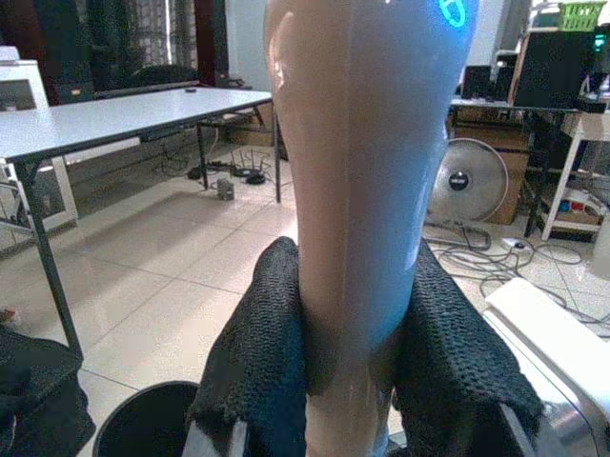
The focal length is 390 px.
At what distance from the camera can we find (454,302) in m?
0.066

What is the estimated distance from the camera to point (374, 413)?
0.078 m

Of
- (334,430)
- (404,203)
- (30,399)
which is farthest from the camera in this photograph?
(30,399)

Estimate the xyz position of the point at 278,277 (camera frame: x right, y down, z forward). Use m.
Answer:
(-0.005, 0.009, 0.072)

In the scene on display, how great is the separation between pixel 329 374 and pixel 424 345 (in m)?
0.019

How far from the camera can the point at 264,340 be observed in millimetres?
60

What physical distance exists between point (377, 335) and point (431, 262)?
21mm

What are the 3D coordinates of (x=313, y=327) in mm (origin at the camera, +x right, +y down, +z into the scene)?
(1, 17, 68)

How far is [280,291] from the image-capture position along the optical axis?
0.227 feet

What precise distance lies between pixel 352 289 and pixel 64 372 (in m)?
1.035

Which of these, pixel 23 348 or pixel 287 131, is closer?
pixel 287 131

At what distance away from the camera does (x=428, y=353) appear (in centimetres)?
6.2

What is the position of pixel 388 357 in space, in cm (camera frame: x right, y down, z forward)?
(1.5, 2.3, 6.9)

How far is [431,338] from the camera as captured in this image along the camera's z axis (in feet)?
0.205

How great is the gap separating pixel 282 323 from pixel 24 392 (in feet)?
3.282

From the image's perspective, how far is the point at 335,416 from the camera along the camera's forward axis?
3.13 inches

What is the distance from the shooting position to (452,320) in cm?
6.3

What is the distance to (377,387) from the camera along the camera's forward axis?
7.2 cm

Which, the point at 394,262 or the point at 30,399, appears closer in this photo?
the point at 394,262

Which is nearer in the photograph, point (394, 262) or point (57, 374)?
point (394, 262)

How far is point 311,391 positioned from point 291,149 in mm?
48

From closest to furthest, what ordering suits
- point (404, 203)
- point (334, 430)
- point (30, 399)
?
1. point (404, 203)
2. point (334, 430)
3. point (30, 399)
